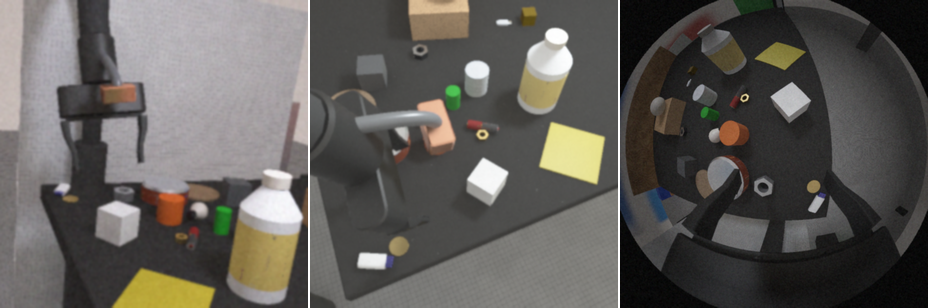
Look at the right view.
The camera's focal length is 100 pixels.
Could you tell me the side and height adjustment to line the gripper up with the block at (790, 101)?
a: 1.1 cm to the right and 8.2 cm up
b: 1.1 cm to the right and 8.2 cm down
a

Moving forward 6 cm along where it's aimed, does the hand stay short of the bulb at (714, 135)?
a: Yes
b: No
a

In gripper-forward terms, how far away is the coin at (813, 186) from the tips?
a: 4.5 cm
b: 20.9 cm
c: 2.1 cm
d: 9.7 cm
a

